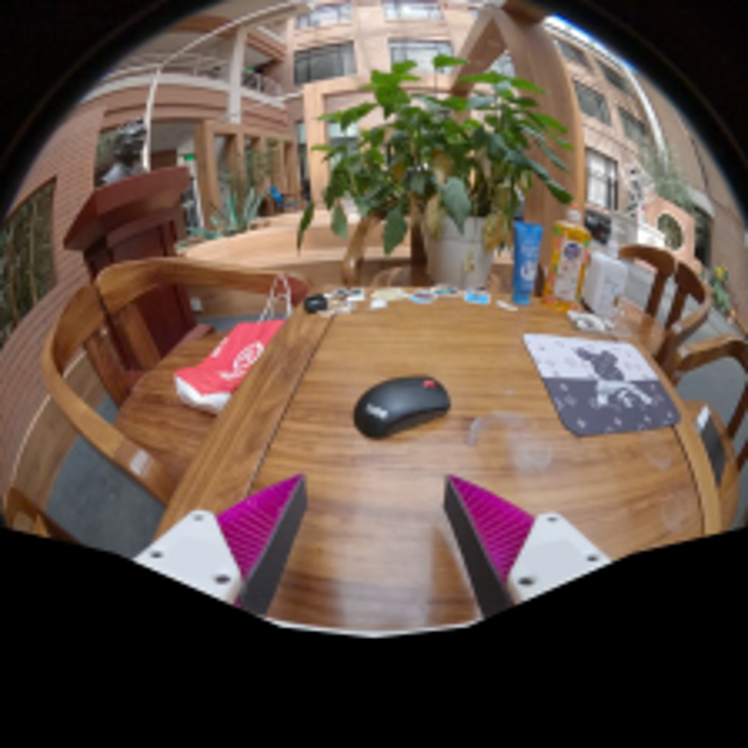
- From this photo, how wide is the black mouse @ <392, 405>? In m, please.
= 0.046
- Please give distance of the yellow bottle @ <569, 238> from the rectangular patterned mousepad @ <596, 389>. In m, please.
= 0.290
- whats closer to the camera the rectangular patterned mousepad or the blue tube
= rectangular patterned mousepad
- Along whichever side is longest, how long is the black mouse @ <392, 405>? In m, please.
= 0.093
